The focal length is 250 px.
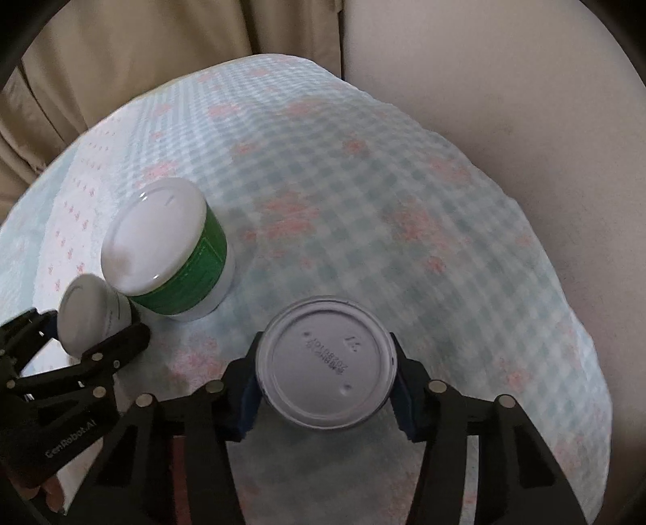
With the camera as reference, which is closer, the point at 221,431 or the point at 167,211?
the point at 221,431

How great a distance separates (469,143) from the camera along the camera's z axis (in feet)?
1.006

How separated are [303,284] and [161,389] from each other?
112 mm

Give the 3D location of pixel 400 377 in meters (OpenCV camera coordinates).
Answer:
(0.030, 0.040, 0.087)

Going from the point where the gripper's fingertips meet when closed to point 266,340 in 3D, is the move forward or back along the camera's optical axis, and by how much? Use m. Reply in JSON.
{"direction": "back", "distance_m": 0.038}

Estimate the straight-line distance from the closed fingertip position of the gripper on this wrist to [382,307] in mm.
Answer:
38

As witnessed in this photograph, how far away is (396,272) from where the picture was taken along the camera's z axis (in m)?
0.145

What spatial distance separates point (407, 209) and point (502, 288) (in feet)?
0.288

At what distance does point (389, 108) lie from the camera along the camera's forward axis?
24.5cm

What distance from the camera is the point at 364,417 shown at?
80 millimetres

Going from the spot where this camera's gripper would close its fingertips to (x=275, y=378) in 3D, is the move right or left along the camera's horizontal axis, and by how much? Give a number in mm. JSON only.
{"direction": "left", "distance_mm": 19}

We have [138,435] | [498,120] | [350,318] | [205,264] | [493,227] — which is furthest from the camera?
[498,120]

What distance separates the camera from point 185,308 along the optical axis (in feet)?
0.390

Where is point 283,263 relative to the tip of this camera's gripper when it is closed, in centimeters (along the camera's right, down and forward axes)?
(-2.5, -4.2, 2.1)

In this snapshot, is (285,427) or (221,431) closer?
(221,431)

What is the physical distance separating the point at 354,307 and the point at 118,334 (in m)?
0.132

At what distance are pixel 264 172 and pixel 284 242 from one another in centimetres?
7.4

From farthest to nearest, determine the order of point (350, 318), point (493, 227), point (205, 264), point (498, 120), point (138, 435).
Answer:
1. point (498, 120)
2. point (493, 227)
3. point (205, 264)
4. point (350, 318)
5. point (138, 435)

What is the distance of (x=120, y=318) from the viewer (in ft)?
0.366

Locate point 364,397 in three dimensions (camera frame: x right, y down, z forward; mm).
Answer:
(16, 46, 83)

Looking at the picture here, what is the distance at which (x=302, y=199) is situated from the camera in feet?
0.568

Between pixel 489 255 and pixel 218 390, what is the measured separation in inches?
7.07

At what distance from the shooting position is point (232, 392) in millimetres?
78

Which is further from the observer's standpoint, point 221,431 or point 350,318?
point 350,318

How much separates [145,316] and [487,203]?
275 mm

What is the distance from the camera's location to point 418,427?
6.4cm

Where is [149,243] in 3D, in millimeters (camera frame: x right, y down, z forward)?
(-88, -15, 103)
